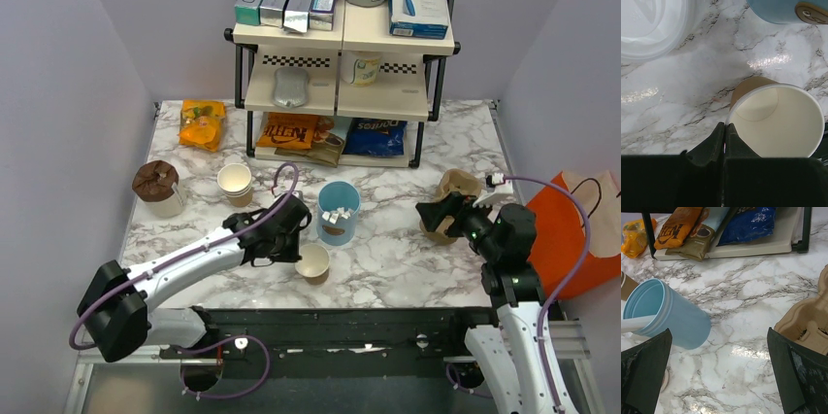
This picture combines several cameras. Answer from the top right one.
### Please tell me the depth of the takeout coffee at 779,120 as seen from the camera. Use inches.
7.9 inches

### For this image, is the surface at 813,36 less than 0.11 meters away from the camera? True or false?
false

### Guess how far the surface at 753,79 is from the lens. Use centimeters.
20.8 centimeters

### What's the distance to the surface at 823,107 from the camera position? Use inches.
10.6 inches

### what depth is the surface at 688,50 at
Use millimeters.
192 millimeters

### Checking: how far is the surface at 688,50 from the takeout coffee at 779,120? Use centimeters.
13.4 centimeters

